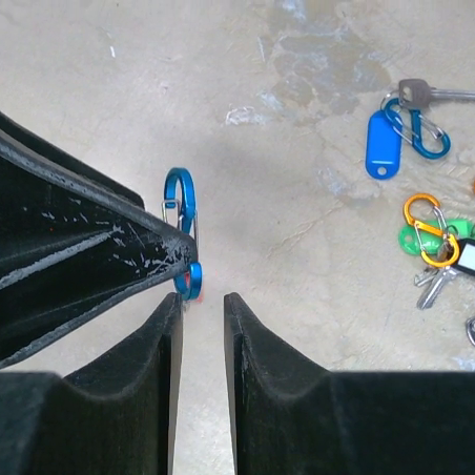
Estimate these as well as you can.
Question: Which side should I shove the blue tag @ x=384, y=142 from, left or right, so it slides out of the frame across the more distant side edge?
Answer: right

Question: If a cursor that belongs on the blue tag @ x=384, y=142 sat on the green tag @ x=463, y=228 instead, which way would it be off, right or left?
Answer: right

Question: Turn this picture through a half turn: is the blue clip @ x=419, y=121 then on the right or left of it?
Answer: left

